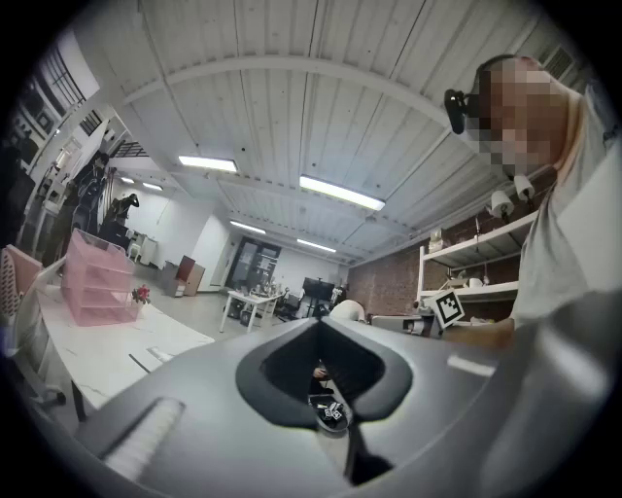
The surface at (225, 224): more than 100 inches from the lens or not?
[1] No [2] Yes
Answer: 2
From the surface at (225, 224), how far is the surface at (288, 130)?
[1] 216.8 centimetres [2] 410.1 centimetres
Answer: 2
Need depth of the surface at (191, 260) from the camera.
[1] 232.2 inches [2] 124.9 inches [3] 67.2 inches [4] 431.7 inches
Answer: 2
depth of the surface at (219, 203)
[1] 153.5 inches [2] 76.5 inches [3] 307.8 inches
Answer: 1
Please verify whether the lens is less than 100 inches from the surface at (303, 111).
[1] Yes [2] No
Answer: 1
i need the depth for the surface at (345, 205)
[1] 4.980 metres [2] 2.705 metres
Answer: 2
